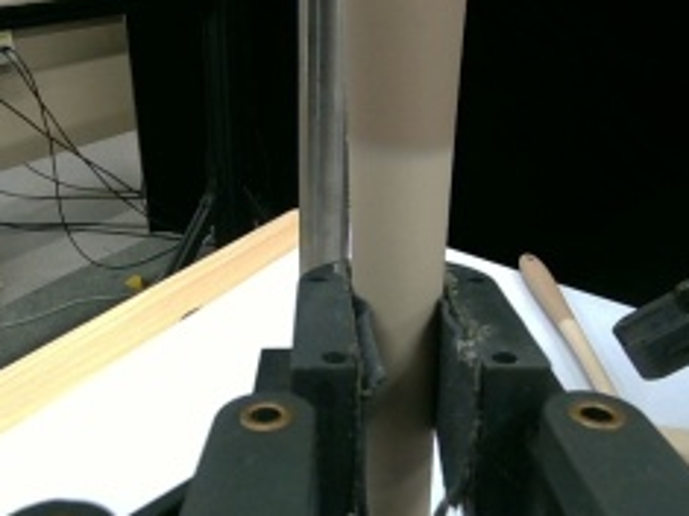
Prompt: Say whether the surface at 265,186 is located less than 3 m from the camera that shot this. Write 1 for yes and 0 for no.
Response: 1

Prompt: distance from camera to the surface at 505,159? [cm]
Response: 127.1 cm

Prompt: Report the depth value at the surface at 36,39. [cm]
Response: 155.3 cm

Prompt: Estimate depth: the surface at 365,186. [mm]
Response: 87 mm

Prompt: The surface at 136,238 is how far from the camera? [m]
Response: 1.990 m

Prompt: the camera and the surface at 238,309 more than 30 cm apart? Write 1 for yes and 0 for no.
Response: 1

